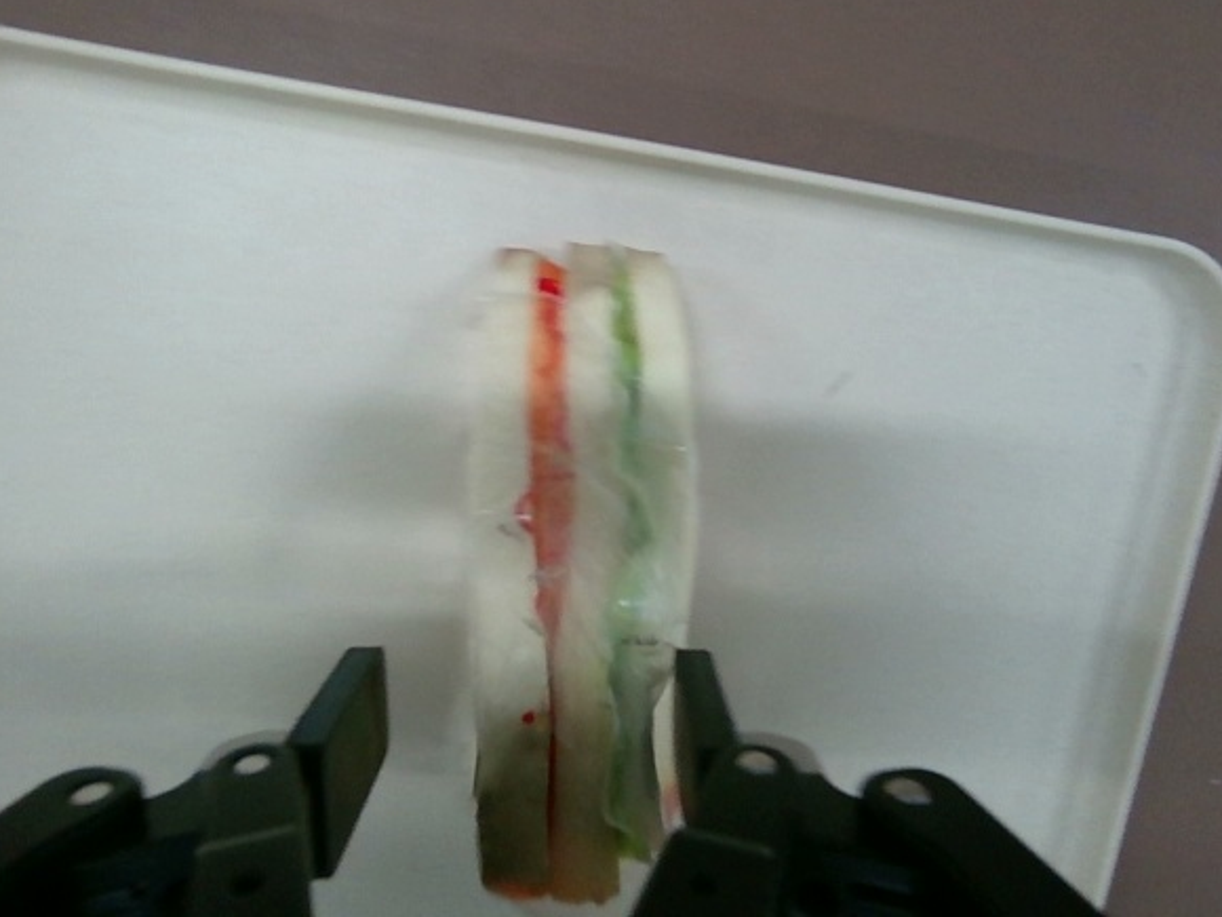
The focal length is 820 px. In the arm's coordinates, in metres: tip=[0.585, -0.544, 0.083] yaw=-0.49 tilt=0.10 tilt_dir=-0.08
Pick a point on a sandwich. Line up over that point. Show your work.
Sandwich: at (578, 538)
Going straight down, the gripper lands at: (532, 670)
Gap right in the picture ≈ 0.010 m
Gap up in the picture ≈ 0.026 m
Picture right, in the arm's axes = (cos(yaw), sin(yaw)) = (cos(-0.49), sin(-0.49)) = (0.882, -0.471)
Picture up, in the arm's axes = (-sin(yaw), cos(yaw)) = (0.471, 0.882)
Move = gap right × picture right + gap up × picture up = 0.010 × (0.882, -0.471) + 0.026 × (0.471, 0.882) = (0.021, 0.018) m
Goal = tip + move = (0.585, -0.544) + (0.021, 0.018) = (0.606, -0.526) m
Distance to move = √(0.021² + 0.018²) = 0.028 m
Lined up already (within 0.02 m)? 0.028 ≥ 0.02, so no
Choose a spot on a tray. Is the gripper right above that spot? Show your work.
Tray: at (188, 327)
Going straight down, the gripper lands at: (532, 670)
Gap right in the picture ≈ -0.089 m
Gap up in the picture ≈ 0.071 m
Picture right, in the arm's axes = (cos(yaw), sin(yaw)) = (cos(-0.49), sin(-0.49)) = (0.882, -0.471)
Picture up, in the arm's axes = (-sin(yaw), cos(yaw)) = (0.471, 0.882)
Move = gap right × picture right + gap up × picture up = -0.089 × (0.882, -0.471) + 0.071 × (0.471, 0.882) = (-0.045, 0.105) m
Goal = tip + move = (0.585, -0.544) + (-0.045, 0.105) = (0.540, -0.439) m
Distance to move = √((-0.045)² + 0.105²) = 0.114 m
Lined up (within 0.02 m)? 0.114 ≥ 0.02, so no
